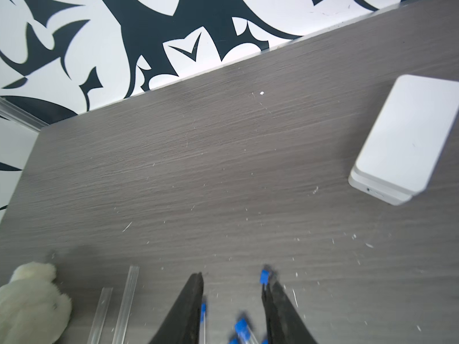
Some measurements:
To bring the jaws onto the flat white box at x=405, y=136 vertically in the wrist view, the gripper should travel 0.025 metres up.
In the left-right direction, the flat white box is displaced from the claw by 0.189 metres to the right.
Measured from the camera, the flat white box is 0.220 metres away.
